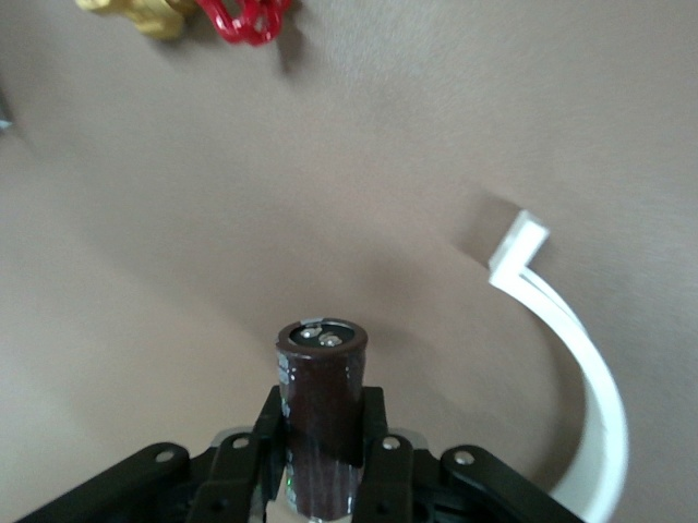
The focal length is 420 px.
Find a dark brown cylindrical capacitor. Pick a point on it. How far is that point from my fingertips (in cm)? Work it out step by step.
Where the fingertips would meet: pixel (325, 425), depth ≈ 16.4 cm
Dark brown cylindrical capacitor: pixel (322, 397), depth ≈ 13.1 cm
Ahead = object depth - fingertip depth = 13.1 - 16.4 = -3.3 cm
Right of the fingertips ≈ 0.1 cm
Down from the fingertips ≈ -2.2 cm
Distance = √(ahead² + right² + down²) = √((-3.3)² + 0.1² + (-2.2)²) = 4.0 cm
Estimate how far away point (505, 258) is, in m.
0.152
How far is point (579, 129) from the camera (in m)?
0.152
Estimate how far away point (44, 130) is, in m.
0.211
